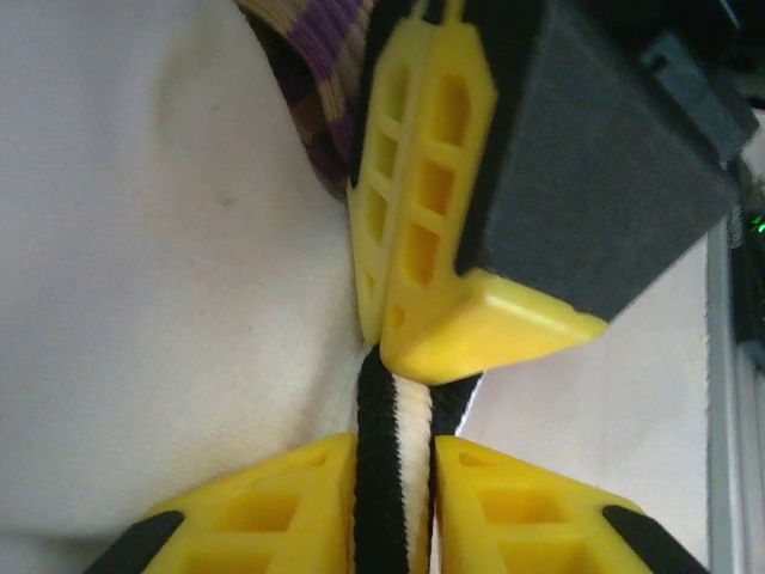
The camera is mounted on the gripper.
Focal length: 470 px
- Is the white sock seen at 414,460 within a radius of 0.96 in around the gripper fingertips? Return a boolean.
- True
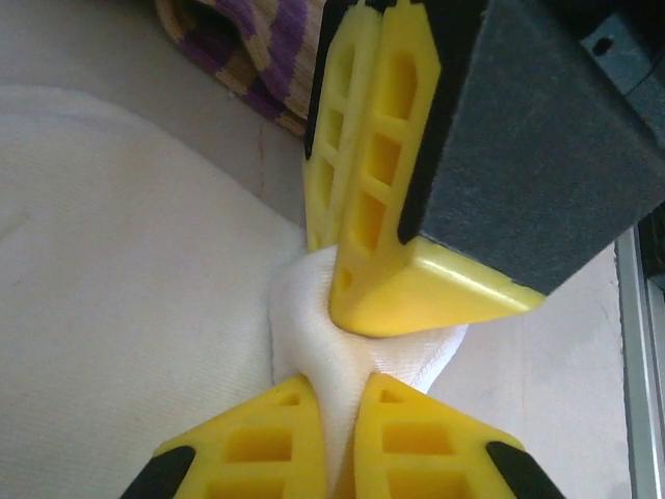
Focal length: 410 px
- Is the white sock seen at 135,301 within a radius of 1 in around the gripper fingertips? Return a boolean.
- False
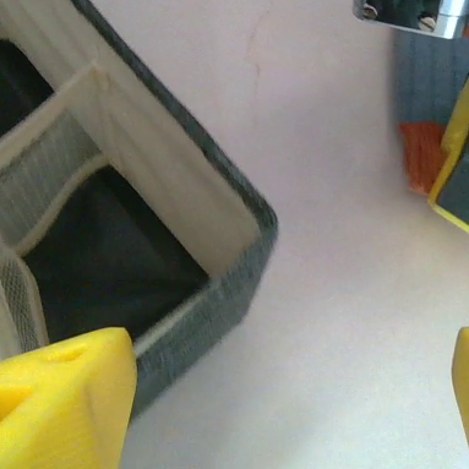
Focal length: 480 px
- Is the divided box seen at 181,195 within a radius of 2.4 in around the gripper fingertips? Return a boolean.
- False
